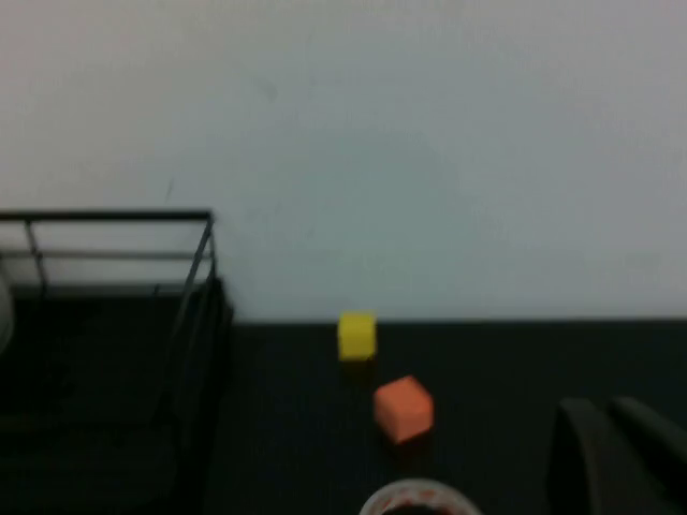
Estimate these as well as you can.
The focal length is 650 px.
So how far away from us is point [447, 374] in this picture?
632mm
1000mm: is the rack seen at [108, 218] farther than that from the camera?
Nope
What distance is point [326, 28] from the camera at?
551mm
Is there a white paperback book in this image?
Nope
